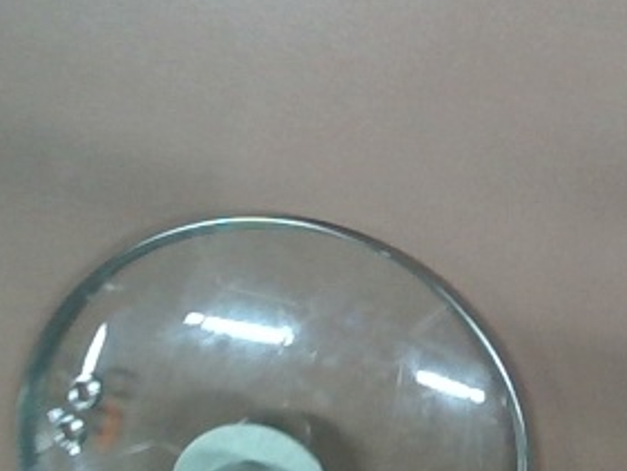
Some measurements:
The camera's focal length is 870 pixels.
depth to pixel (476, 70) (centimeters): 36
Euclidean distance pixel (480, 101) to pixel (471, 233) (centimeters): 6
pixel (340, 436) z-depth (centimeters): 41
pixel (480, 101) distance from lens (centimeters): 36
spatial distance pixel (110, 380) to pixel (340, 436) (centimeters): 11
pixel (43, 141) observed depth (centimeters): 41
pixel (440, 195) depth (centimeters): 38
